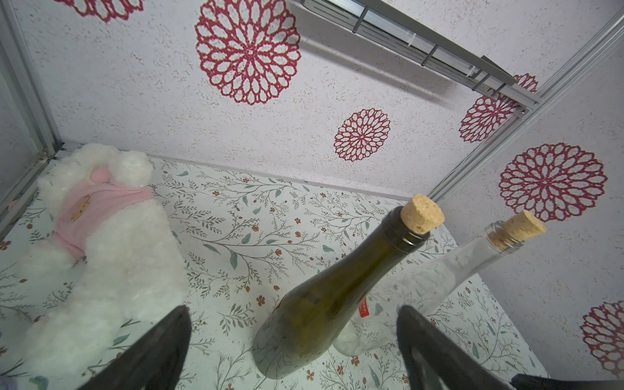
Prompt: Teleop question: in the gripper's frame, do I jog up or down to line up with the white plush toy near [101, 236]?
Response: The gripper should go down.

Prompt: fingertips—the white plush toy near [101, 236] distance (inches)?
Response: It measures 12.8 inches.

